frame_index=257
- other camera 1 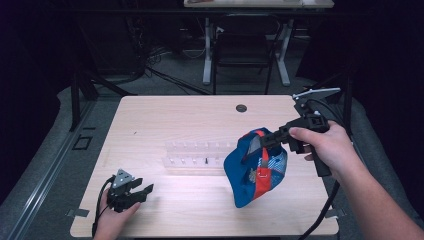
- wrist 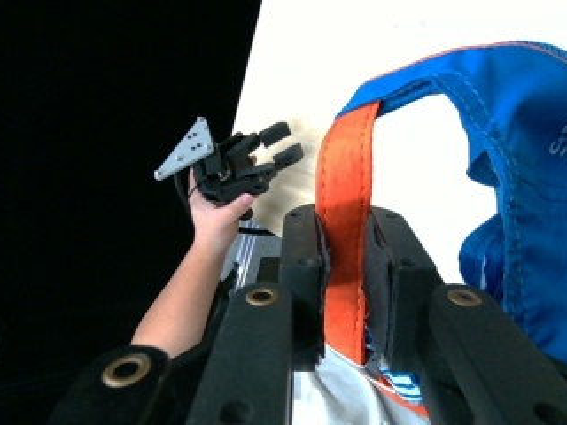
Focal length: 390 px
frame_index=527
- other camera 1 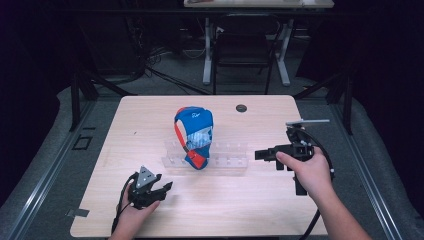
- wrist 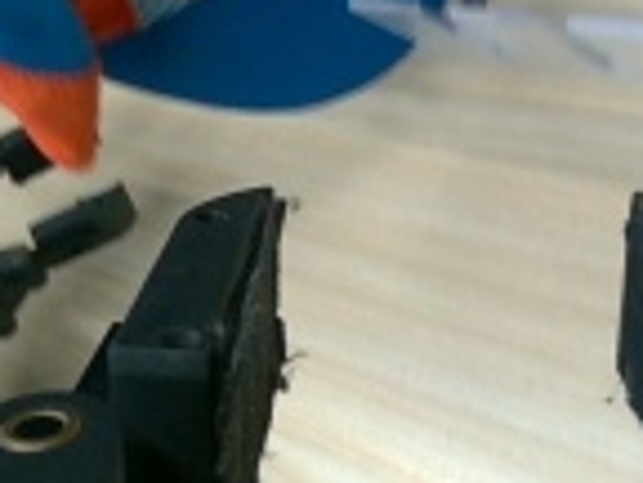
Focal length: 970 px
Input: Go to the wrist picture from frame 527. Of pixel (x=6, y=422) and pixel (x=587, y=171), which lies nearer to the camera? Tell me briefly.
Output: Pixel (x=6, y=422).
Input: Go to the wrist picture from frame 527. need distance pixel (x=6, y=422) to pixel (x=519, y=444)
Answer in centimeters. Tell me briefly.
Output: It comes to 26.0 cm.
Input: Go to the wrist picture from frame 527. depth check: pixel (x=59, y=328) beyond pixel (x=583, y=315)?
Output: yes
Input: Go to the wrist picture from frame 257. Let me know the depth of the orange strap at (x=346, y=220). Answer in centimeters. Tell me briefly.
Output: Close to 10.5 cm.
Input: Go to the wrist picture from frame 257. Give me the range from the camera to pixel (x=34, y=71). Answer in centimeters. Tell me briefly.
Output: The depth is 103.3 cm.
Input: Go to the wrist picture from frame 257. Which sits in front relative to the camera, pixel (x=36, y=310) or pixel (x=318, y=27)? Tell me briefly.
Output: Pixel (x=318, y=27), it seems.
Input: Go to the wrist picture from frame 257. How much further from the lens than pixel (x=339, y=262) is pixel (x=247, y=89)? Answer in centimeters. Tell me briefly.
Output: Something like 54.7 cm.
